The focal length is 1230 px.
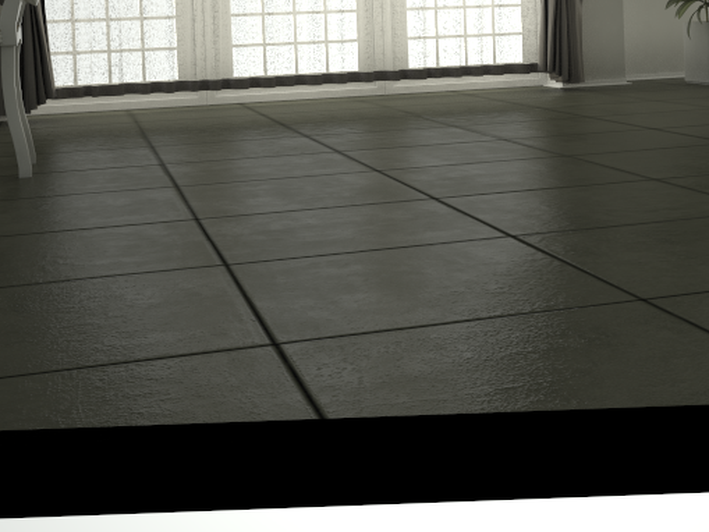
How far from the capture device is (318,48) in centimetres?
653

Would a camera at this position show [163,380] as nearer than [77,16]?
Yes

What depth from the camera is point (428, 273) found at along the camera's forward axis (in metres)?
2.26

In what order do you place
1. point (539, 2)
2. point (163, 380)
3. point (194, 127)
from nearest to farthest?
point (163, 380)
point (194, 127)
point (539, 2)

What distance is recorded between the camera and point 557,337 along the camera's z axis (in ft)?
5.86

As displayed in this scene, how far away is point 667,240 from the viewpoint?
243 cm

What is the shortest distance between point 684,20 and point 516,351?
20.3ft

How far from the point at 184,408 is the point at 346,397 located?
196mm

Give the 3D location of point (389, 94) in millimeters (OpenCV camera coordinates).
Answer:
(191, -973, 7024)

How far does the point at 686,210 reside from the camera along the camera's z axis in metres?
2.74

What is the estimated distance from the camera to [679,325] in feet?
5.93

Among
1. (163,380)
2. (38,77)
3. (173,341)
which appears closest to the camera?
(163,380)

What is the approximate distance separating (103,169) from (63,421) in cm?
262

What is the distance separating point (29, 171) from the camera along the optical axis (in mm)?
3981

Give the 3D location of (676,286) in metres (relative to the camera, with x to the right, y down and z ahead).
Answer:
(0.54, 0.04, 2.05)

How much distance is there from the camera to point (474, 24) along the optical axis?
671cm

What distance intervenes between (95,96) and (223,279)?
4281 millimetres

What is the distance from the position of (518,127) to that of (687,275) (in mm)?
2748

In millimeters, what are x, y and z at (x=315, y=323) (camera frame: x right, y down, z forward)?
(-58, 86, 1954)

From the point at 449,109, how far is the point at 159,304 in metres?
3.84

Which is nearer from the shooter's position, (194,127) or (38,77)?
(194,127)

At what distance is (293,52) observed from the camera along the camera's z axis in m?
6.57

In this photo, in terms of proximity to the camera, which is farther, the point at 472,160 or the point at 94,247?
the point at 472,160
